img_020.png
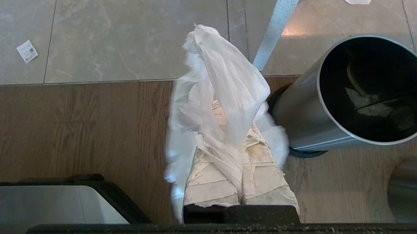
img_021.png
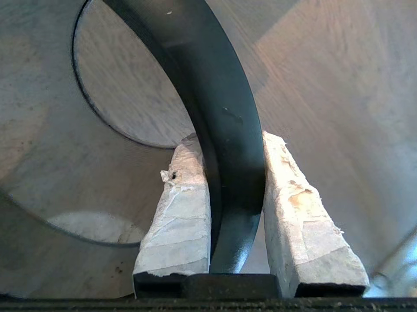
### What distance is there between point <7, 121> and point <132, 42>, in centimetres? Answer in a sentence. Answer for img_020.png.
From point <7, 121> to point <132, 42> it is 46.9 centimeters.

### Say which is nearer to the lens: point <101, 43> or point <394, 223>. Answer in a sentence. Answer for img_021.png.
Comparing how far point <101, 43> and point <394, 223> are from the camera, the nearer is point <101, 43>.

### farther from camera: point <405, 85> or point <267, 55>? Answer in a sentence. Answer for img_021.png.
Seen from the camera, of point <405, 85> and point <267, 55> the further one is point <405, 85>.

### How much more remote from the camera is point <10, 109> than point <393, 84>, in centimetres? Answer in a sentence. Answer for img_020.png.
The extra depth of point <10, 109> over point <393, 84> is 26.5 centimeters.

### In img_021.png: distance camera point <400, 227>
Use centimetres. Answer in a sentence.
The distance from the camera to point <400, 227> is 96.4 centimeters.

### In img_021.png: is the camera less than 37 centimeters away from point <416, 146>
no

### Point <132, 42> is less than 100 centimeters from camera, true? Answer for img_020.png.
yes

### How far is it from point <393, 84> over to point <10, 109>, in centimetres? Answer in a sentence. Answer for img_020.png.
Point <10, 109> lies at a distance from point <393, 84> of about 104.1 centimeters.

